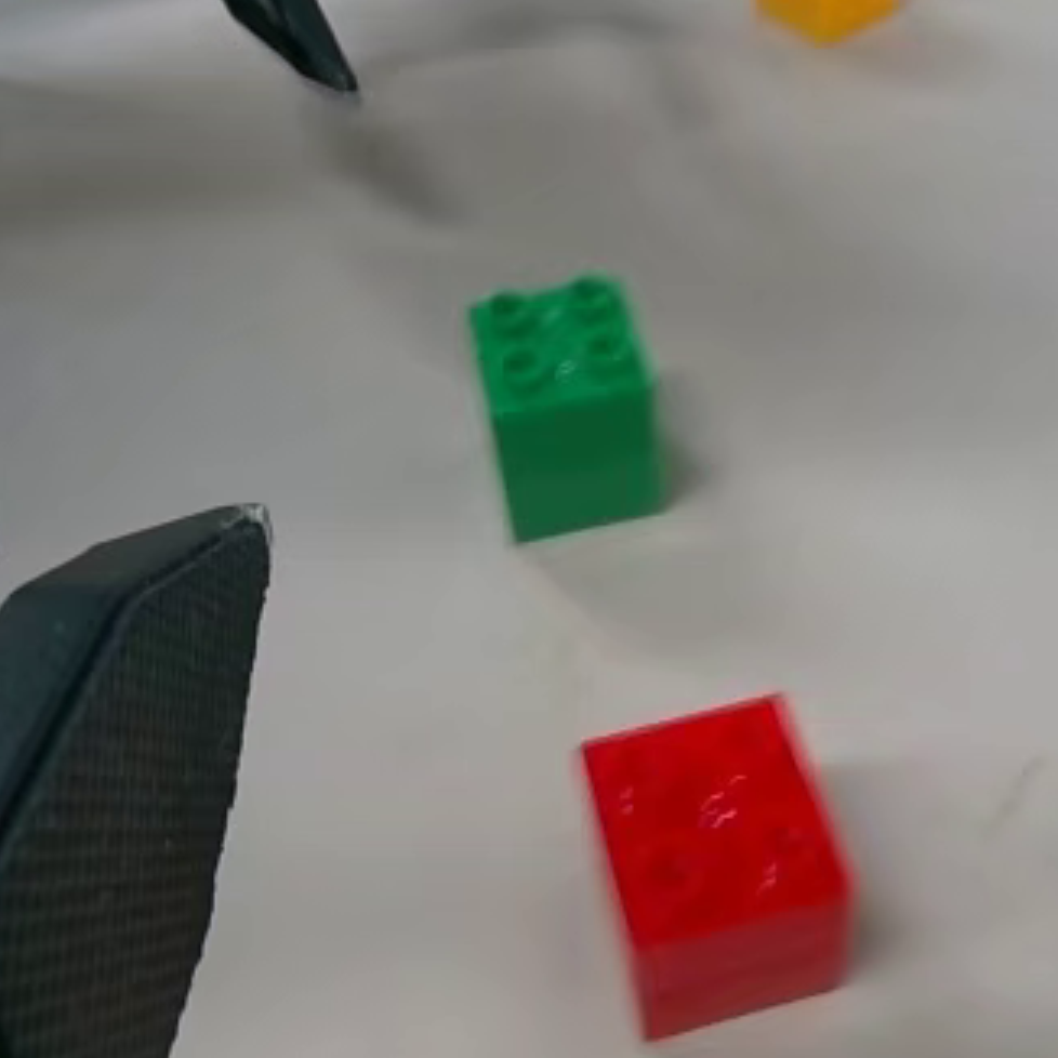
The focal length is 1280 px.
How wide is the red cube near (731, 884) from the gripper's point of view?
1.2 in.
